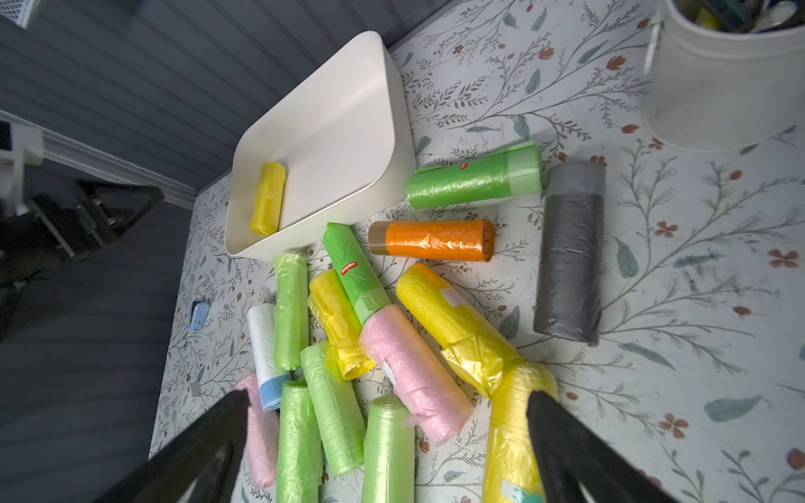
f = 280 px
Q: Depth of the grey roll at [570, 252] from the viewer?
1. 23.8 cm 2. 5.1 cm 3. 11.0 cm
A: 1.
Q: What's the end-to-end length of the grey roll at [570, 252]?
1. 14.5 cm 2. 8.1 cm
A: 1.
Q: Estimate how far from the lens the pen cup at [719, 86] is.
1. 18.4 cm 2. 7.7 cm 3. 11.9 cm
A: 1.
